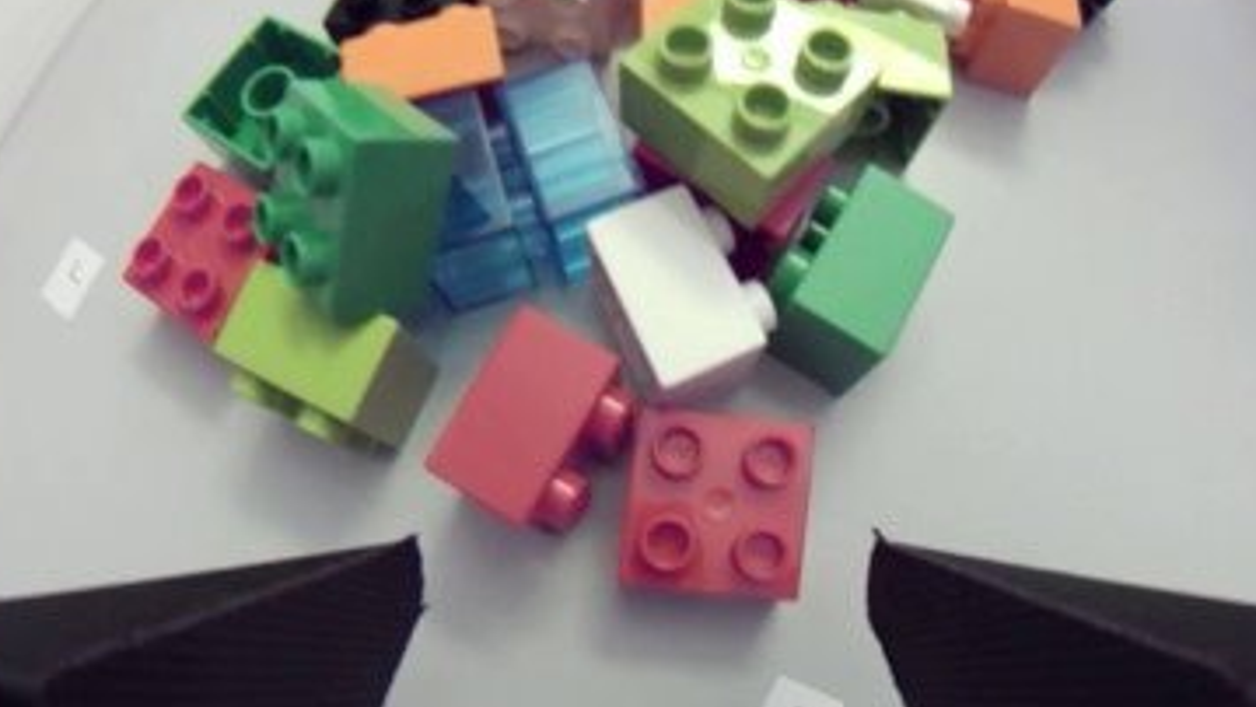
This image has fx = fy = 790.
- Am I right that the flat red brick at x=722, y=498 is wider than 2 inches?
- nope
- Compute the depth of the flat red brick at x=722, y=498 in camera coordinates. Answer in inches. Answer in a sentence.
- The flat red brick at x=722, y=498 is at a depth of 5.2 inches.
